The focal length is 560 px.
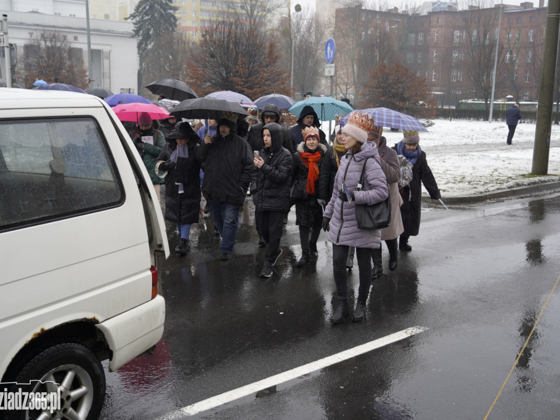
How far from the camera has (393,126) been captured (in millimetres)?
6937

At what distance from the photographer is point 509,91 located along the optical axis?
72087 mm

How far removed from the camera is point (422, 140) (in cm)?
2556

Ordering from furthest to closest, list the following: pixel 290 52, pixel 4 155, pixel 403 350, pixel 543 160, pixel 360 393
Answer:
1. pixel 290 52
2. pixel 543 160
3. pixel 403 350
4. pixel 360 393
5. pixel 4 155

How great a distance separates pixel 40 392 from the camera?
3.05 meters

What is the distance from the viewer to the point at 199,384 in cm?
424

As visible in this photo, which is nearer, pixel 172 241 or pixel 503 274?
pixel 503 274

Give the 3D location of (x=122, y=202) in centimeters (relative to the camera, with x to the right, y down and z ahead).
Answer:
(-101, -5, 356)

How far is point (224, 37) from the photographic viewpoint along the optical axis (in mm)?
21802

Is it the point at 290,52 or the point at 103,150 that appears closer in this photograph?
the point at 103,150

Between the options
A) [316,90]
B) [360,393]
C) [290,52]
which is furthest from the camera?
[316,90]

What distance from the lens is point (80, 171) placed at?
339 centimetres

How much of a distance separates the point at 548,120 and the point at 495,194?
382cm

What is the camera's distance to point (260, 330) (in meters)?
5.27

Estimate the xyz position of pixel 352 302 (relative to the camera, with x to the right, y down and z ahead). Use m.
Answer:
(0.79, 1.01, 6.11)

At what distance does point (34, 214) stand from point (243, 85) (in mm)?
18926

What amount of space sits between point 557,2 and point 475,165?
4.84 m

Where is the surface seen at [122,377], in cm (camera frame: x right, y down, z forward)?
(-123, 132, 437)

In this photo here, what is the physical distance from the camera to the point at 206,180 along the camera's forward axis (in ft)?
23.9

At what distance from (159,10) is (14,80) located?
51.4m

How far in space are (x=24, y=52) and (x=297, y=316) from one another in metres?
60.9

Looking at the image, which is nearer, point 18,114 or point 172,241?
point 18,114

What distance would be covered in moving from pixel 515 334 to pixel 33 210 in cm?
435
